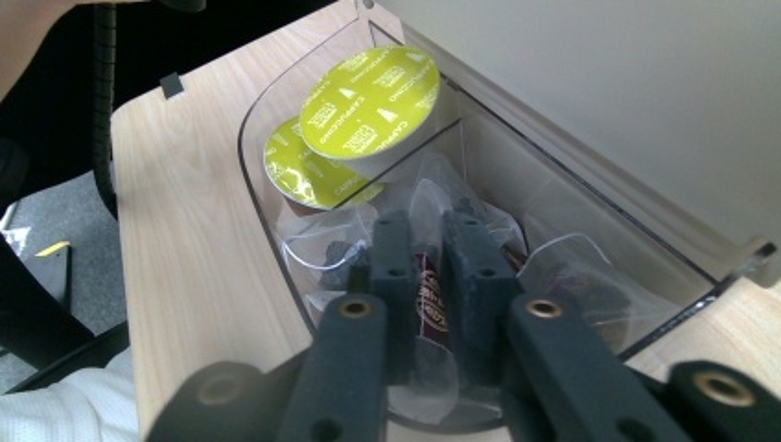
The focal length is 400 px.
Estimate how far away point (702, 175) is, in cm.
7.1
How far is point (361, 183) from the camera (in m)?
0.15
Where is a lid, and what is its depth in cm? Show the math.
Location: (369, 102)
Edge pixels: (303, 135), (434, 69)
Apparent size = sqrt((434 - 303)^2 + (135 - 69)^2) = 147 px
Physical size: about 5.2 cm
Distance from the camera = focal length * physical size / apparent size = 400 * 5.2 / 147 = 14.1 cm
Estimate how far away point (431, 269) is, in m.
0.10
